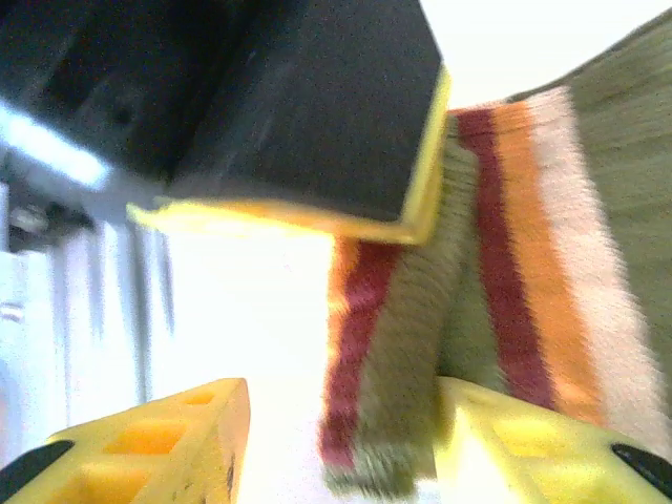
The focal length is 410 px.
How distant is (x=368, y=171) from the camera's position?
0.065 metres

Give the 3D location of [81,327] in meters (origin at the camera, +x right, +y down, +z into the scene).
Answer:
(-0.119, 0.035, 0.192)

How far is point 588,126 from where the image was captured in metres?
0.099

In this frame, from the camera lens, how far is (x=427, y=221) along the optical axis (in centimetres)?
8.5

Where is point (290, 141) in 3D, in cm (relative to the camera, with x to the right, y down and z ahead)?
(-0.6, -1.5, 5.5)

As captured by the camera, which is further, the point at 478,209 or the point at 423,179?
the point at 478,209

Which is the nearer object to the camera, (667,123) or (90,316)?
(667,123)

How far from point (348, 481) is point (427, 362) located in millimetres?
29

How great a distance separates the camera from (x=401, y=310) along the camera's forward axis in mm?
87

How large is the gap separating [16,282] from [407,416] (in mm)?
237

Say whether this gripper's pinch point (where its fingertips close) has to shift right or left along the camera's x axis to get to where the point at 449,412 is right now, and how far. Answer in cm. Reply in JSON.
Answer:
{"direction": "right", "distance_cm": 2.1}

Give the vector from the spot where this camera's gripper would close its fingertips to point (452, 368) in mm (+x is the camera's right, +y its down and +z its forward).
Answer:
(27, -6, 5)

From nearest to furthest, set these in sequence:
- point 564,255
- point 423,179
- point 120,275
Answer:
point 423,179, point 564,255, point 120,275

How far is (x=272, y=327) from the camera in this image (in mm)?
138

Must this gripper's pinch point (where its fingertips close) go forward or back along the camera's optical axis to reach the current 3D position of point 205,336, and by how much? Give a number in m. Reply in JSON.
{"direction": "forward", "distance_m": 0.058}

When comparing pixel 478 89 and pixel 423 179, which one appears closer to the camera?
pixel 423 179

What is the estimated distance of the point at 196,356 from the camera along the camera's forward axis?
6.00 inches

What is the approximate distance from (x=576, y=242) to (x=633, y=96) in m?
0.036

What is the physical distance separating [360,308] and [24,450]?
0.208 meters

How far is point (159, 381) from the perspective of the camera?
0.159 metres

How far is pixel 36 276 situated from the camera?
217mm

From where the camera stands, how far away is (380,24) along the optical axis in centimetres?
6.6

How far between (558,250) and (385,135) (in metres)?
0.057

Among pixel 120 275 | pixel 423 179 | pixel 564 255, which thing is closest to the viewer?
pixel 423 179

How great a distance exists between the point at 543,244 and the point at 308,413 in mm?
83

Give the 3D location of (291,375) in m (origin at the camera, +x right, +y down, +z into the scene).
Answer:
(-0.014, 0.039, 0.131)

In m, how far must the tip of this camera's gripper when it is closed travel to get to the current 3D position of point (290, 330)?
0.044
